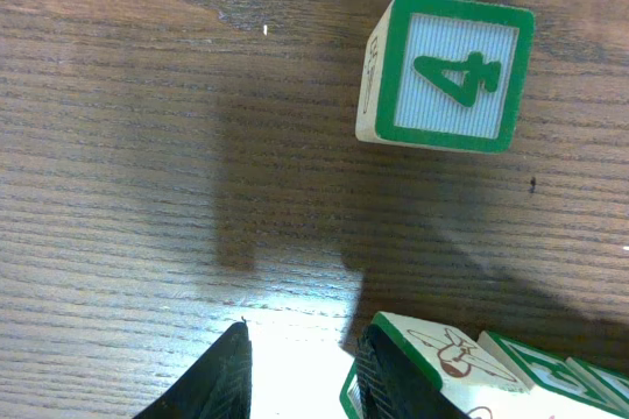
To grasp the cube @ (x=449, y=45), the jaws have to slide right.
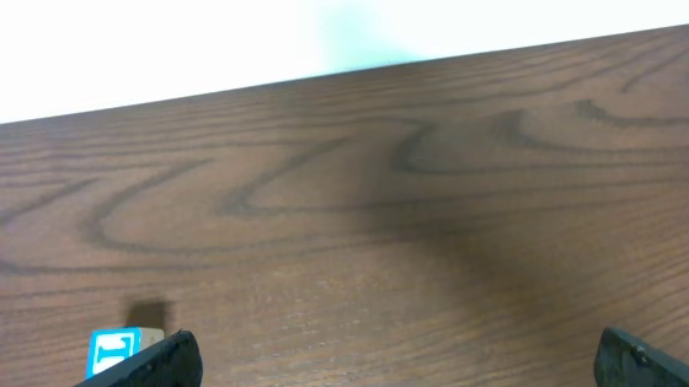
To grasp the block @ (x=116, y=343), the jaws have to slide left.
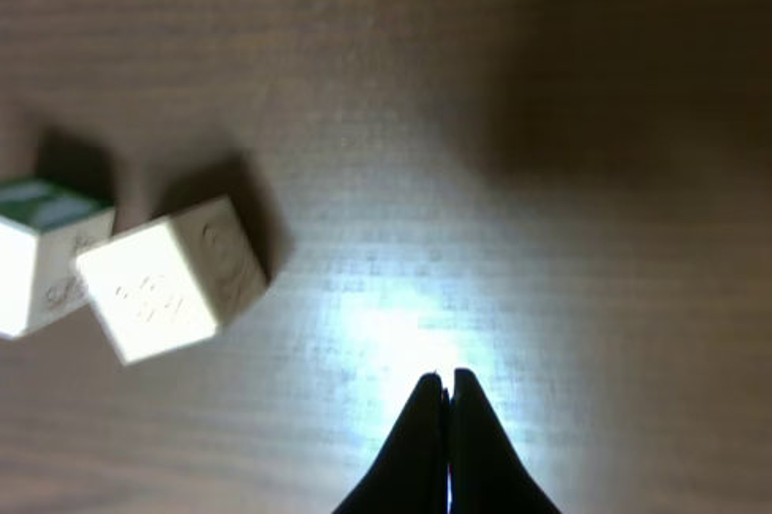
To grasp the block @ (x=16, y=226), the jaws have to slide left.
